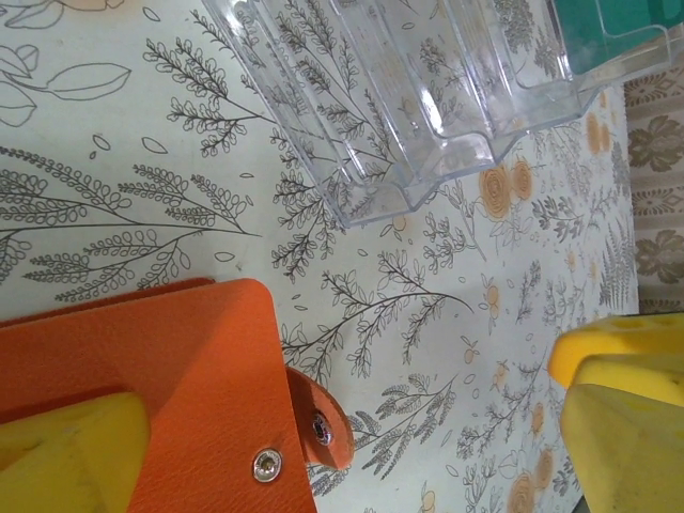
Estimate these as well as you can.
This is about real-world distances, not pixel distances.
[request] How far from pixel (648, 326) is pixel (486, 221)? Answer in a sentence.
[reply] From pixel (486, 221) to pixel (648, 326) it is 0.115 m.
[request] Is the distance from the camera to pixel (293, 423) greater than the distance to pixel (324, 98)?
[reply] Nope.
[request] How far is pixel (627, 323) from me, looking through this camera? Answer in a sentence.
[reply] In camera coordinates, pixel (627, 323) has a depth of 0.146 m.
[request] Is it the case that pixel (355, 433) lies farther from the camera than pixel (250, 247)?
[reply] Yep.
[request] From where the camera is, is pixel (648, 326) the more distant one compared to pixel (486, 221)?
[reply] Nope.
[request] How far do you reckon pixel (324, 98) is from pixel (355, 433)? Answer in a sentence.
[reply] The segment joining pixel (324, 98) and pixel (355, 433) has a length of 0.131 m.
